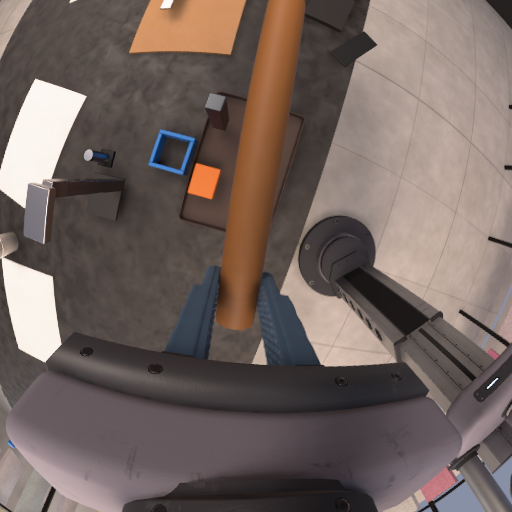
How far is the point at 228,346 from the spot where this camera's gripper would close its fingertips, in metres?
0.437

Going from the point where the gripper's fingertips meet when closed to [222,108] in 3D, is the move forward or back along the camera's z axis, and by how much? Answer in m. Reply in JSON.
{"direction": "forward", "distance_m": 0.102}

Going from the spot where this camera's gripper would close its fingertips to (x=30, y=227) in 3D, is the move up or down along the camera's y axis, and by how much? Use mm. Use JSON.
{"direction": "up", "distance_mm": 58}

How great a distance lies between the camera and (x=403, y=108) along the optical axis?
3.805ft

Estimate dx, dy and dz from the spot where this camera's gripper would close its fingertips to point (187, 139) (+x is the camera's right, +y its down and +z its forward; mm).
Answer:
(-116, -244, 214)

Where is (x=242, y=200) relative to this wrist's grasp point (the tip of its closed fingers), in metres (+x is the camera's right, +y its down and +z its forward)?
(0.006, -0.059, -0.047)

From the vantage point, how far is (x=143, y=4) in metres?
0.332

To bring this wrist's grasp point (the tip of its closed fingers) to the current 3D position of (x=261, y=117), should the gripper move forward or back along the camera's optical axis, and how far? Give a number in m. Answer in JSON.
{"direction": "back", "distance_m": 0.062}

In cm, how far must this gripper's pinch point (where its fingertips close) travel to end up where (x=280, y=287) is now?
35.8

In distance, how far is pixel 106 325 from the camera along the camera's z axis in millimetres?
552

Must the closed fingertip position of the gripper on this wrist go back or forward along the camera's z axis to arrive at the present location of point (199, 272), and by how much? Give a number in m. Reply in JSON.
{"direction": "forward", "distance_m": 0.324}

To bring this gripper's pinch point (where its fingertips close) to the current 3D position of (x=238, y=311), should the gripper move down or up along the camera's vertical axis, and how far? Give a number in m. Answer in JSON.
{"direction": "down", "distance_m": 0.019}

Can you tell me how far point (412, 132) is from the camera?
120.5 centimetres

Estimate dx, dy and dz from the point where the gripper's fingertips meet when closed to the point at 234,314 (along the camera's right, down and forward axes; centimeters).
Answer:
(-0.1, 2.1, -2.7)

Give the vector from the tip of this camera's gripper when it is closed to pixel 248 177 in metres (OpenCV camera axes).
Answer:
(0.010, -0.074, -0.051)

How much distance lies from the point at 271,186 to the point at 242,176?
0.021 metres

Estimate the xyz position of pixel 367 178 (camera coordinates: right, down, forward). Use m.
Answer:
(0.644, -0.448, 1.274)

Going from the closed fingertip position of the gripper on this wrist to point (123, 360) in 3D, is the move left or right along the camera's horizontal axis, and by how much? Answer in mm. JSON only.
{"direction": "left", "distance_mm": 26}

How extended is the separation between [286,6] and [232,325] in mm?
256
